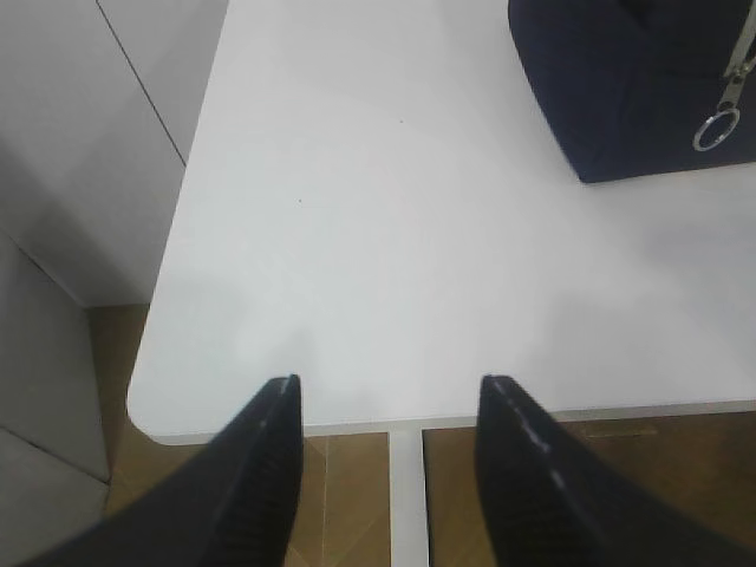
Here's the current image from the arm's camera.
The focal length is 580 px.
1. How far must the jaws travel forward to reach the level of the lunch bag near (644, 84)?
23.3 centimetres in the pointing direction.
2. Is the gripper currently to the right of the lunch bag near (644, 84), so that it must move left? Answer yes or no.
no
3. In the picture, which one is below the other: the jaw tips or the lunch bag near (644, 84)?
In the picture, the jaw tips are below the lunch bag near (644, 84).
